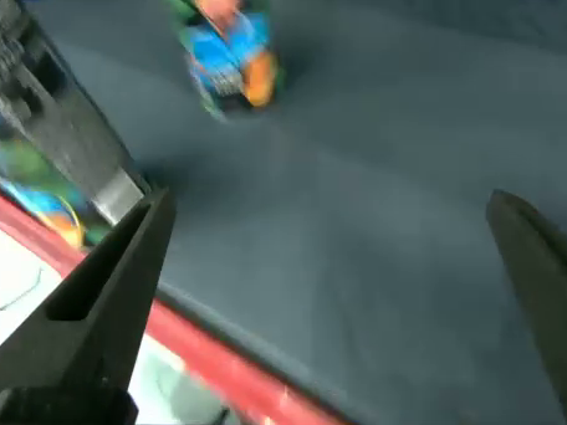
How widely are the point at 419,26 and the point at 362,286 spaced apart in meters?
0.243

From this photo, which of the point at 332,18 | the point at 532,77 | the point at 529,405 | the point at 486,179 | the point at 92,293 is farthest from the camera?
the point at 332,18

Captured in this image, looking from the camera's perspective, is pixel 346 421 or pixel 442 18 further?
pixel 442 18

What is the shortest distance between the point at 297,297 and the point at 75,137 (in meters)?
0.139

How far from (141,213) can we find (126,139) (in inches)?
8.57

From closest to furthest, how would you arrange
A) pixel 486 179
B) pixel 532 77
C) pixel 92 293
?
pixel 92 293 → pixel 486 179 → pixel 532 77

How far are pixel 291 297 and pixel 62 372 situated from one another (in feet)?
0.531

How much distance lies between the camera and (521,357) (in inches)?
7.48

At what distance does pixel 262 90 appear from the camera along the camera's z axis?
0.945 ft

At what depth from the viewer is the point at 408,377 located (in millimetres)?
193

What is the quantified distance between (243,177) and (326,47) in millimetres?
144

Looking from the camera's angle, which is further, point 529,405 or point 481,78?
point 481,78

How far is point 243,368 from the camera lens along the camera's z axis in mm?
214

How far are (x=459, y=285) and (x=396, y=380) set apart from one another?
6.2 cm

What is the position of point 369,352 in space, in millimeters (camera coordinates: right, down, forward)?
(43, 70, 201)

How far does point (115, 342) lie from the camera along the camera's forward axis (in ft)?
0.282

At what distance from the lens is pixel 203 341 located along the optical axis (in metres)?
0.223

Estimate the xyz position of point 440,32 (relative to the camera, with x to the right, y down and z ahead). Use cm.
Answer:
(13.2, -15.0, 33.4)

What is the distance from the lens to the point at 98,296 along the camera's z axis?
0.286 feet

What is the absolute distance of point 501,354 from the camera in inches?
7.55

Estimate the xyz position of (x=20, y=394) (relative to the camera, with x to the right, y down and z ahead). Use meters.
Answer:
(-0.040, 0.028, 0.062)

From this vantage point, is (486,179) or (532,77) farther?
(532,77)

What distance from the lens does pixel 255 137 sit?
0.952ft
